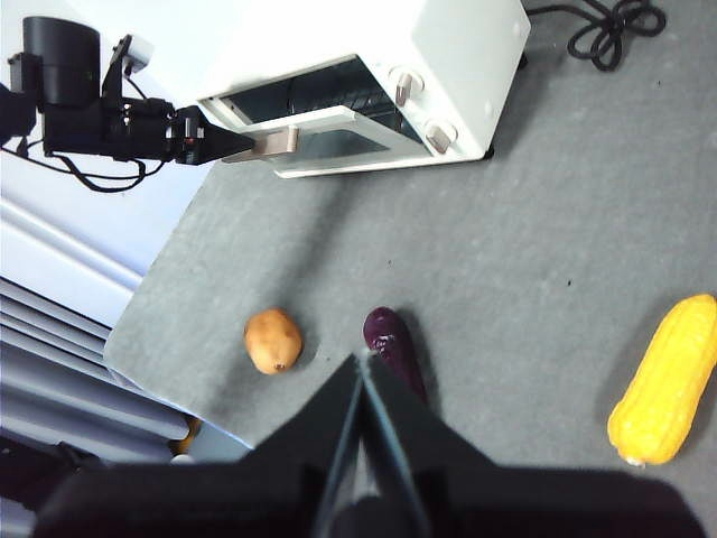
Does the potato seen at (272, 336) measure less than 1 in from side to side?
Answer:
Nope
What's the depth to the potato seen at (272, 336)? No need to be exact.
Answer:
Roughly 59 cm
